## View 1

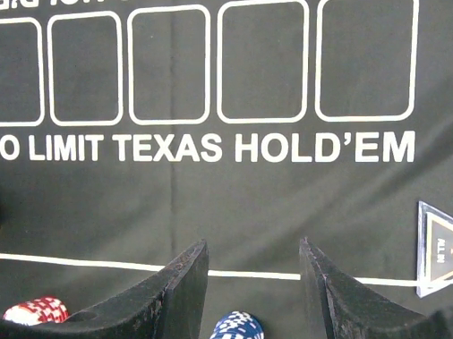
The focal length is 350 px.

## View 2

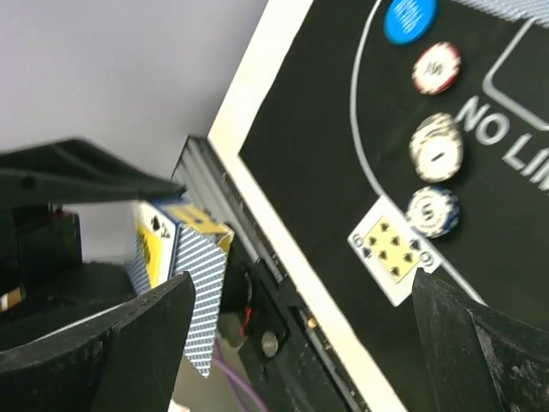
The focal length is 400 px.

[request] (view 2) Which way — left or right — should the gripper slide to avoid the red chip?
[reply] Left
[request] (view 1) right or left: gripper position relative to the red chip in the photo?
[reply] Right
